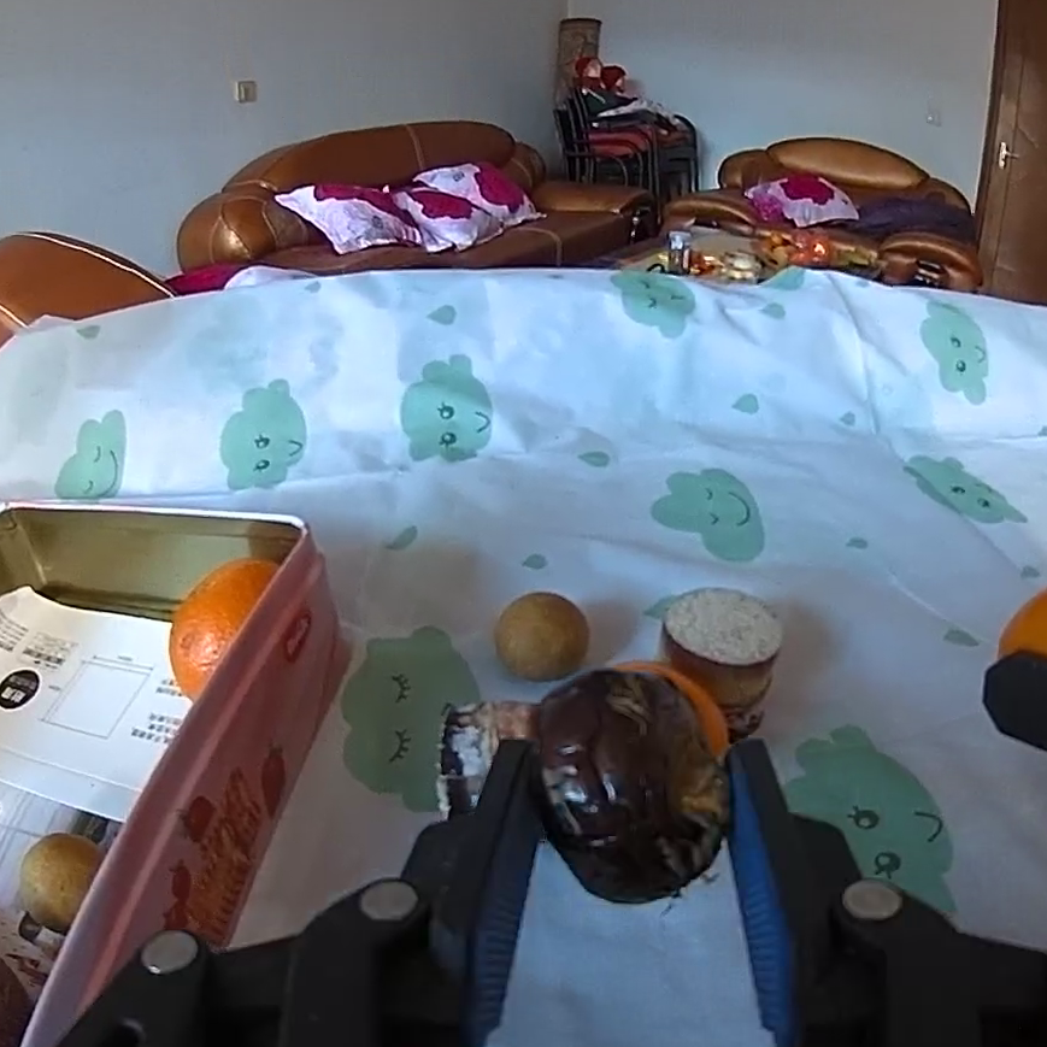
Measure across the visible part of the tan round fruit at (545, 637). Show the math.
Real span ≈ 2.8 cm
Endpoints: (493, 637), (589, 637)
Span in pixels = 589 - 493 = 96 px
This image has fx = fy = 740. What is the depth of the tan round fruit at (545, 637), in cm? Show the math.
Depth = focal length * real span / span in pixels = 740 * 2.8 / 96 = 21.6 cm
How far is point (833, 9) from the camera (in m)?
3.170
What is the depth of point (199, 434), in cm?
31.4
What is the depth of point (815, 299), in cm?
38.2
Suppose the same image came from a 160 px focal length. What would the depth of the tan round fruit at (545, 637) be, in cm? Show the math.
Depth = focal length * real span / span in pixels = 160 * 2.8 / 96 = 4.7 cm
